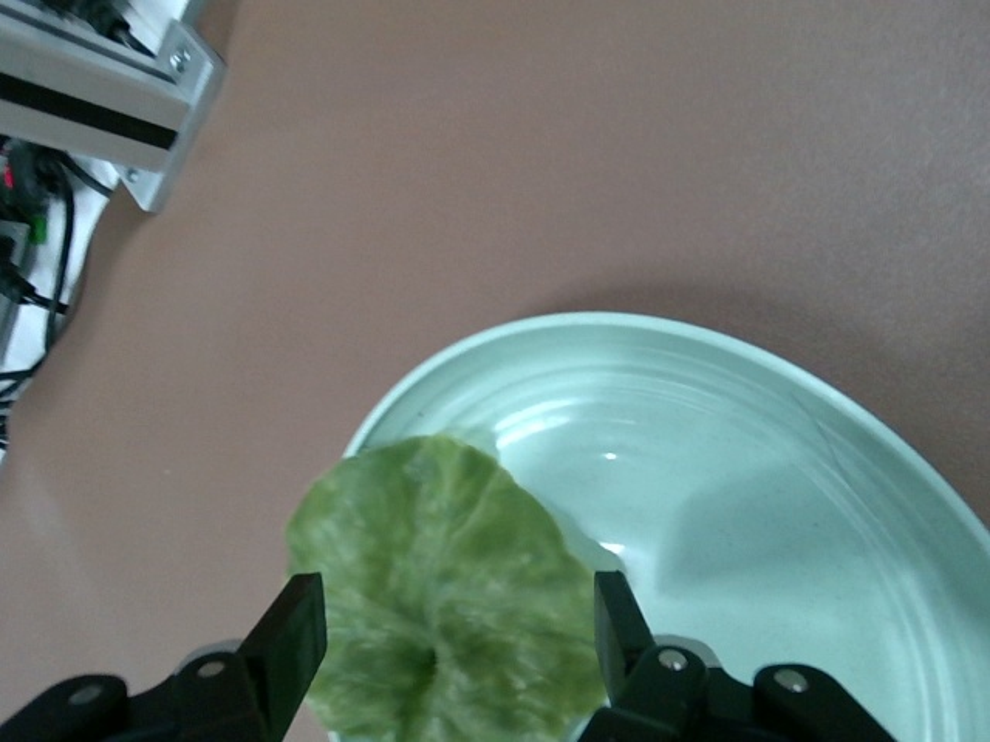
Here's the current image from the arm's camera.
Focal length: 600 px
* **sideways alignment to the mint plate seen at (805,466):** 8.4cm to the right
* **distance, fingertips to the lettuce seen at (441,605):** 1.8cm
